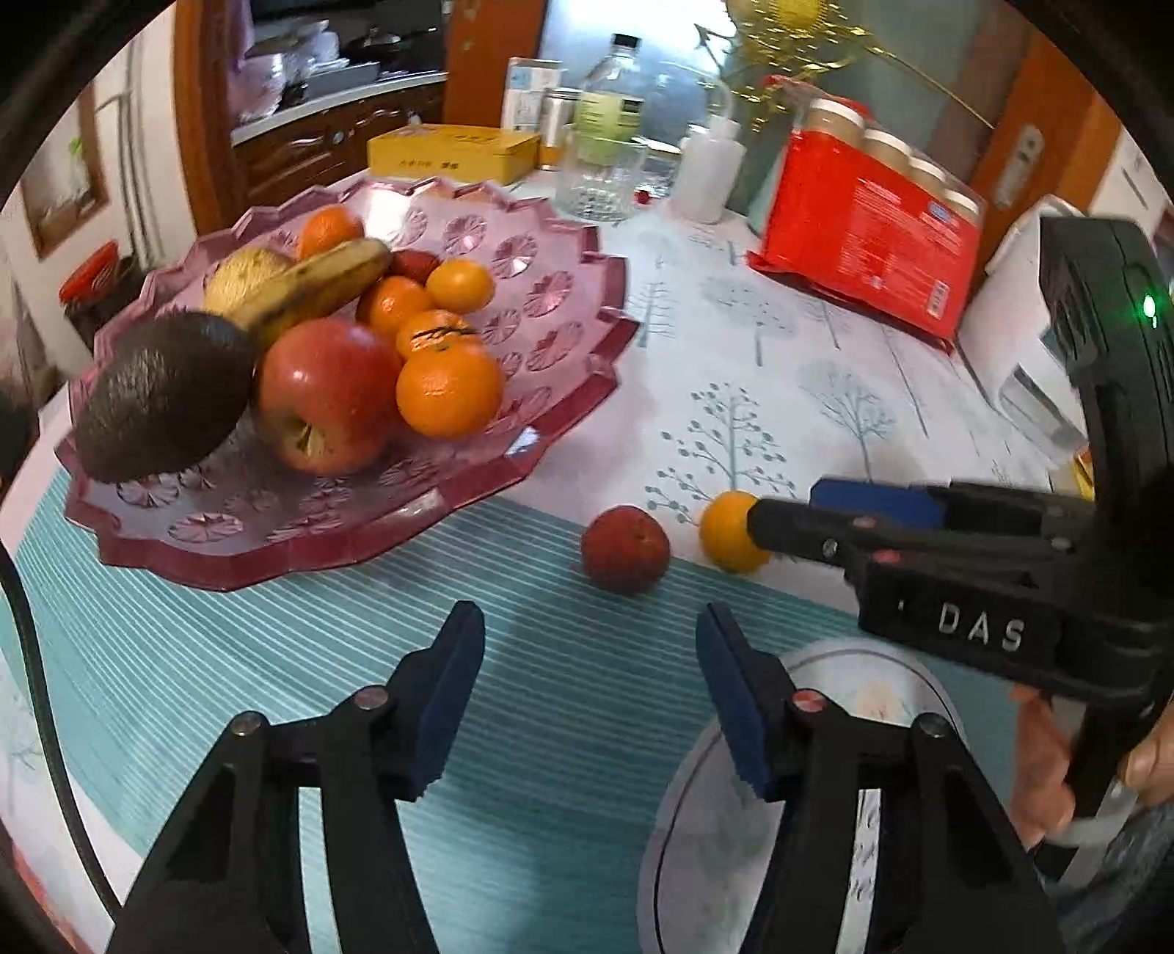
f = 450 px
Would a robot that believes the small red fruit at <626, 549> is further right than the red apple at <327, 397> in this view be mistaken?
A) yes
B) no
-> B
Someone sees this photo reflected in a mirror. Which half, right or left, should they look at to find the red package at <866, 221>?
A) left
B) right
-> A
If the camera focused exactly on the small orange at <727, 530>, would the red package at <866, 221> be blurred because it lies behind the focus or in front of the focus?
A) behind the focus
B) in front of the focus
-> A
